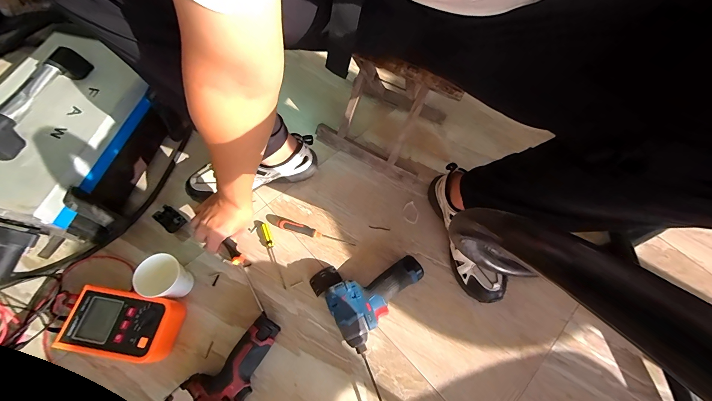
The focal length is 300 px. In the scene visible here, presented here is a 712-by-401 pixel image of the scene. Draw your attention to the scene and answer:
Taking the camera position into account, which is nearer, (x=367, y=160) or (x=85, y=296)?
(x=85, y=296)

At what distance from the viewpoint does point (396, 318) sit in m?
0.58

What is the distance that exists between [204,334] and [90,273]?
0.915 ft

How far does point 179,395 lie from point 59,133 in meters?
0.50

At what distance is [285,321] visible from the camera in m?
0.56

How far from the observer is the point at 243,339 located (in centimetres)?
51.5

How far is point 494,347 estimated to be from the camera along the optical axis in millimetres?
562

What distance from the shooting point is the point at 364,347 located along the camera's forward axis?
1.702 feet

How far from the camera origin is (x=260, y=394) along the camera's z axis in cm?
51.1

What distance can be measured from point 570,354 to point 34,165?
1028 mm

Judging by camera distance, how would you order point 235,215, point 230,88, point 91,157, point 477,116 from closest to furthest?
point 230,88 → point 235,215 → point 91,157 → point 477,116

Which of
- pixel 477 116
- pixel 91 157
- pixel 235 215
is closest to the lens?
pixel 235 215

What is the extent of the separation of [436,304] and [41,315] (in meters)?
0.73

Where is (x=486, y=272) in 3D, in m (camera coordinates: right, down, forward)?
(0.248, 0.137, 0.567)

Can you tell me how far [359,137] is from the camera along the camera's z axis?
2.521 feet

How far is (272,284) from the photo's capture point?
1.942 feet

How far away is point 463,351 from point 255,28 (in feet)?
1.96

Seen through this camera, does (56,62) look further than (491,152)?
No

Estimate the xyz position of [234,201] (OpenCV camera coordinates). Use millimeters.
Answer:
(-190, 2, 470)

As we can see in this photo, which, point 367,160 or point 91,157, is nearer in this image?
point 91,157

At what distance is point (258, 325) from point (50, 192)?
40.2 centimetres

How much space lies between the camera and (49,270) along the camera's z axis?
0.59 m

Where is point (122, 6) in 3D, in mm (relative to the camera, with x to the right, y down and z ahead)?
(-216, -179, 277)
